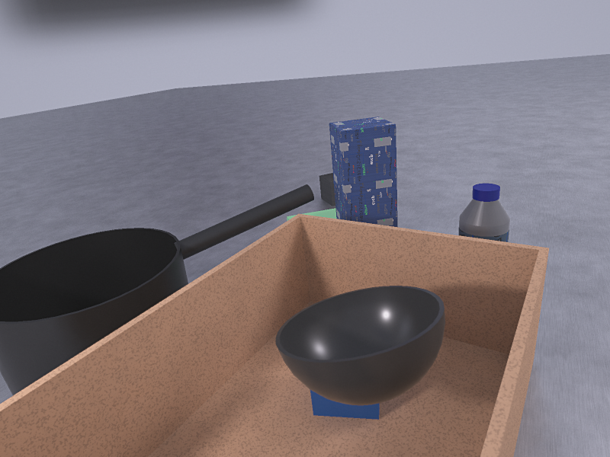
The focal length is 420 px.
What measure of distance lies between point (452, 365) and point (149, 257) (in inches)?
14.83

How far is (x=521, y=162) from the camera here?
39.34 inches

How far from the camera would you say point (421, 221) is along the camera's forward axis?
74.0cm

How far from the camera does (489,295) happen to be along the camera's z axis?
15.66 inches

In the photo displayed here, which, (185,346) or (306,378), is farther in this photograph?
(185,346)

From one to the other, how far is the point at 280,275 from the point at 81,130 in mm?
2514

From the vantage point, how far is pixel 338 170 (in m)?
0.533

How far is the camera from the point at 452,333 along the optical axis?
0.436 meters

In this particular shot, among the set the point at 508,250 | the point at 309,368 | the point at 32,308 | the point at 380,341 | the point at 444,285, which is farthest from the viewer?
the point at 32,308

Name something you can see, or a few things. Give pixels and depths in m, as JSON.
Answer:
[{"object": "bowl", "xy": [362, 335], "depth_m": 0.351}, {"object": "box", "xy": [365, 170], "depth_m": 0.513}]

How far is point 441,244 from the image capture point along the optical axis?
405mm

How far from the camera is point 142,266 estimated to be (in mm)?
542

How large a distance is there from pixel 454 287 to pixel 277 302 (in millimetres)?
191

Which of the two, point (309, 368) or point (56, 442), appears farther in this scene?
point (56, 442)

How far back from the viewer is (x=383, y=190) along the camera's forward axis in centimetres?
52.6

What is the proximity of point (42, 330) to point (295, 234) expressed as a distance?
0.855 feet

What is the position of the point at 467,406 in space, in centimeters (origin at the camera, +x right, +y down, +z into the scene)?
(13.9, 15.3, 35.8)

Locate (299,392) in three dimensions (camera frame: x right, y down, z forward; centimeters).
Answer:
(-0.5, 15.4, 39.2)
